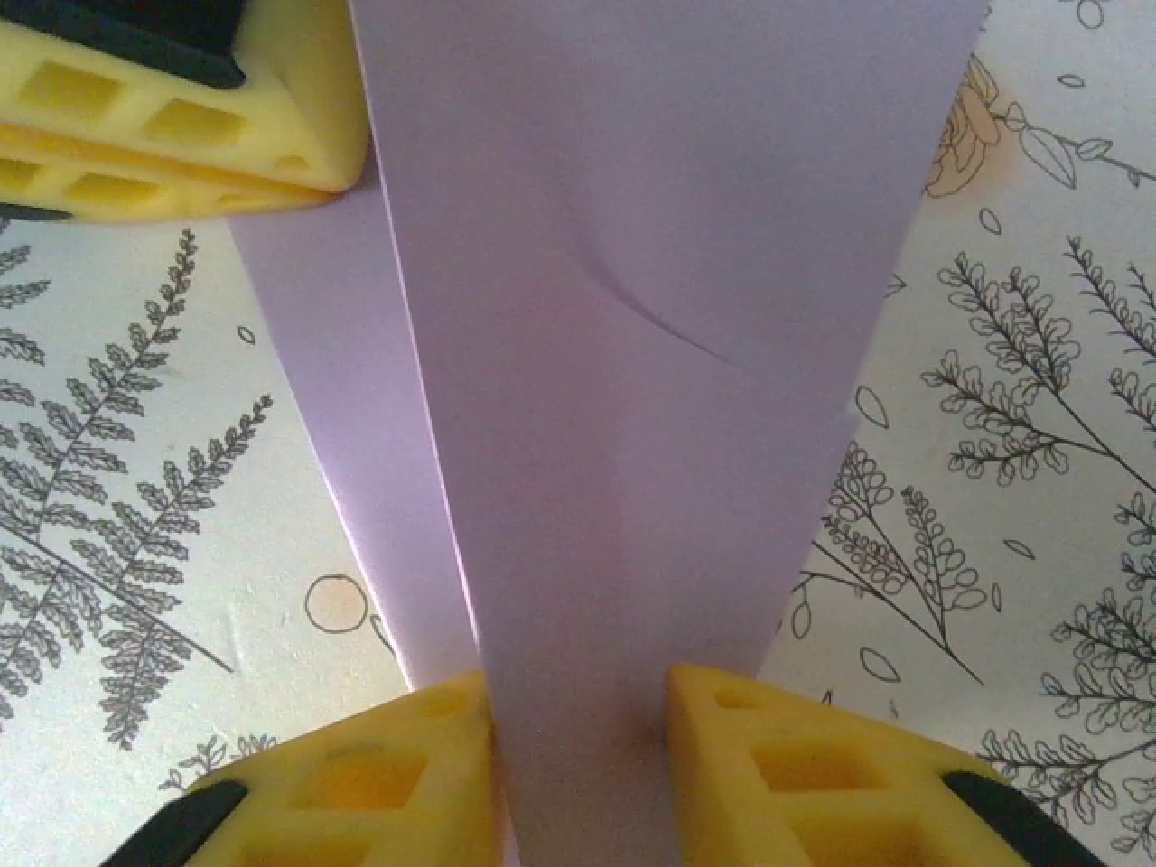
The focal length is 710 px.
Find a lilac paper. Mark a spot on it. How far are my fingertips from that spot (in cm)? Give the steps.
Where the fingertips would meet: at (592, 701), depth ≈ 9.3 cm
Lilac paper: at (322, 270), depth ≈ 10.3 cm
Forward = object depth - fingertip depth = 10.3 - 9.3 = 1.0 cm
Right of the fingertips ≈ -3.9 cm
Down from the fingertips ≈ -5.9 cm
Total distance = √(forward² + right² + down²) = √(1.0² + (-3.9)² + (-5.9)²) = 7.1 cm
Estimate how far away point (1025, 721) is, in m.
0.098
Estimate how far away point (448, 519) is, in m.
0.095
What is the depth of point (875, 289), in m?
0.108
